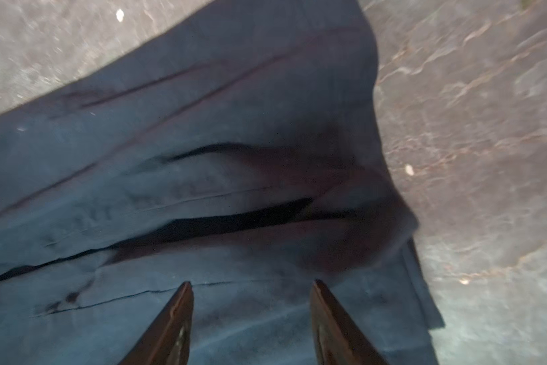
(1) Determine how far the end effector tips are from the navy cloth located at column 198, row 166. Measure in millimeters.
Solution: 81
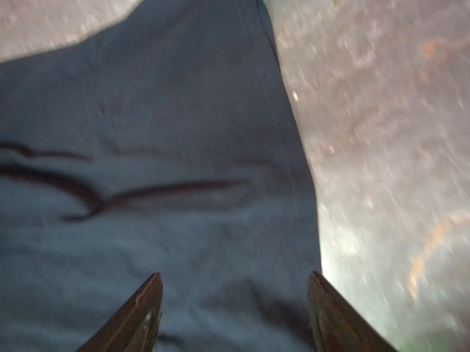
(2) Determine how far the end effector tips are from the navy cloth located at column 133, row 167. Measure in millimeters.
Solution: 205
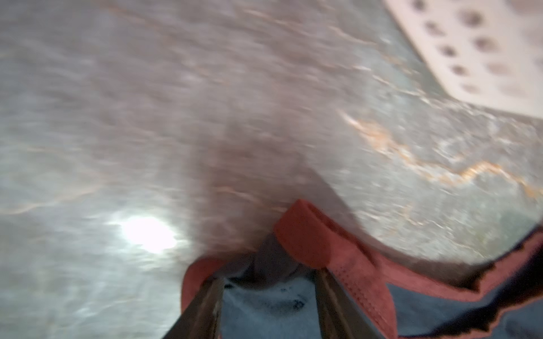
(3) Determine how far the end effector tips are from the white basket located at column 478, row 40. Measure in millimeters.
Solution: 119
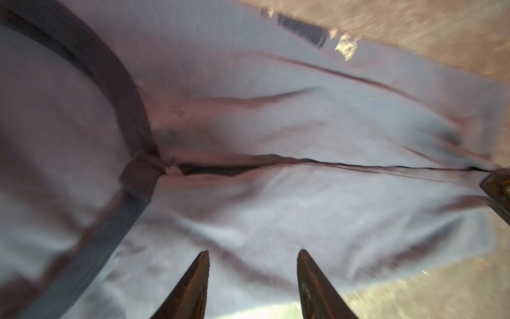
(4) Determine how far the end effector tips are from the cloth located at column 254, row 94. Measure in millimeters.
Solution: 114
